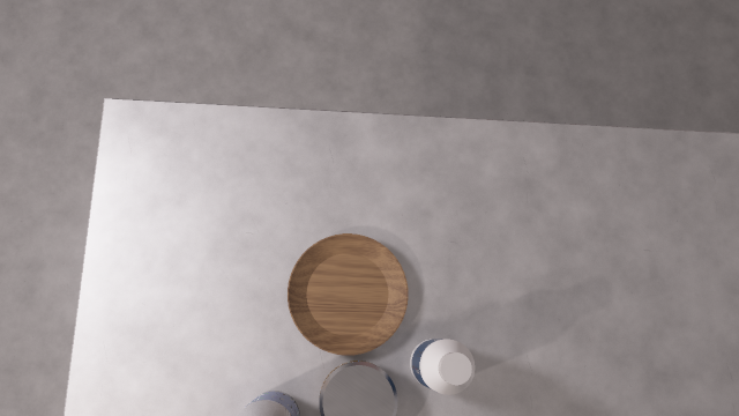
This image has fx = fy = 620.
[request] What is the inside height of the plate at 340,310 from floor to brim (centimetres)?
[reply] 1.2 cm
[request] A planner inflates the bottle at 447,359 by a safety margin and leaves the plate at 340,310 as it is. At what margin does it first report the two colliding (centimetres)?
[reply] 3.0 cm
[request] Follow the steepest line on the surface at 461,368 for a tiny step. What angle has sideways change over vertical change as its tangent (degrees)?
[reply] 90 degrees
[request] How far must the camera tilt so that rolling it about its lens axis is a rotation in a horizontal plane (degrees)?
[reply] 12 degrees
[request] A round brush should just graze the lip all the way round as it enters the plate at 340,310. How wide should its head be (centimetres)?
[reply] 13.4 cm
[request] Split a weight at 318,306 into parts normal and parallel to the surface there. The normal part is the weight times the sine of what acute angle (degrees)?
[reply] 90 degrees
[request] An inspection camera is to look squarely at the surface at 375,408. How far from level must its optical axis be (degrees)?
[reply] 90 degrees
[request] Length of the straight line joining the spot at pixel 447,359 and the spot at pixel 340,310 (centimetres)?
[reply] 16.7 cm
